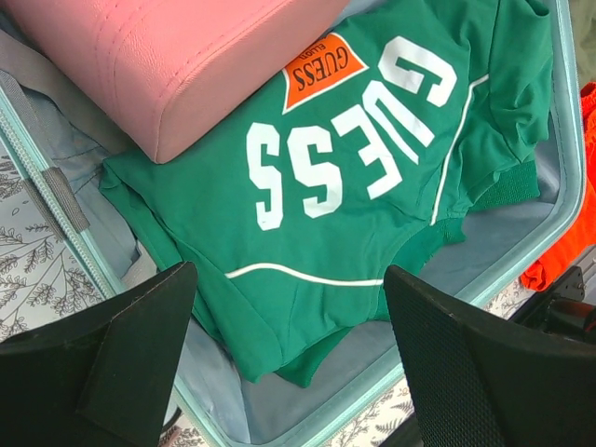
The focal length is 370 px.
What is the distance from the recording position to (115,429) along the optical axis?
8.5 cm

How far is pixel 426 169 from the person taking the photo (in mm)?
338

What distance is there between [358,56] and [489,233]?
0.226 m

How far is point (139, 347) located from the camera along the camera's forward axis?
0.321 feet

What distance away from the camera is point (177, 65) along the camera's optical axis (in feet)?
0.454

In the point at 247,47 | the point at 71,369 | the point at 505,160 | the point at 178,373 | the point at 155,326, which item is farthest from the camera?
the point at 505,160

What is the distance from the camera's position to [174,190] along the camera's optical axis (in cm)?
23.9

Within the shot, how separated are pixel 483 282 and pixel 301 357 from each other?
0.573ft

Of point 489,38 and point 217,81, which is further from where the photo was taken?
point 489,38

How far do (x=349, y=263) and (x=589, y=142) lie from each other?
0.467m

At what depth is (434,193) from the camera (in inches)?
14.48

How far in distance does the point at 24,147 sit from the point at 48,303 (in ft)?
0.528

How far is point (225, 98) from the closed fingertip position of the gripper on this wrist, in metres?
0.115

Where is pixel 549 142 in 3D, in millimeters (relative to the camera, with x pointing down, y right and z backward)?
(-85, 263, -366)

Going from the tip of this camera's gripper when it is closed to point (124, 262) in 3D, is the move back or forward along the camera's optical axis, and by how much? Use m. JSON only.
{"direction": "forward", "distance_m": 0.054}

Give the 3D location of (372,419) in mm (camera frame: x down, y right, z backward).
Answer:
(232, 98, -436)

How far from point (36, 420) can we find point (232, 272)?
195mm

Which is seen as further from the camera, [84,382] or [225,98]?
[225,98]

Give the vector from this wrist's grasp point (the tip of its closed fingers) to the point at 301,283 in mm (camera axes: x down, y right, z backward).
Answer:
(28, 10, -147)

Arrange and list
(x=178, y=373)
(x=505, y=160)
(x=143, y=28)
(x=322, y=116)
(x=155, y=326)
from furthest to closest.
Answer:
(x=505, y=160), (x=322, y=116), (x=178, y=373), (x=143, y=28), (x=155, y=326)

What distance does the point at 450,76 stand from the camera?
32.0 centimetres

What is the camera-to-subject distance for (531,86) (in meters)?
0.323

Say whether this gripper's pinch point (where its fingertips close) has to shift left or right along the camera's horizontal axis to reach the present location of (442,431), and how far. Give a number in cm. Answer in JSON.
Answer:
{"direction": "right", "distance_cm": 4.0}

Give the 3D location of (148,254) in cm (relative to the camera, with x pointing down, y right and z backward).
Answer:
(1.9, -9.6, -24.5)

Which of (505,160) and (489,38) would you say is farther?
(505,160)

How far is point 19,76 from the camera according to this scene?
177 millimetres

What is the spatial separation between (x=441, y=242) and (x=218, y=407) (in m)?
0.269
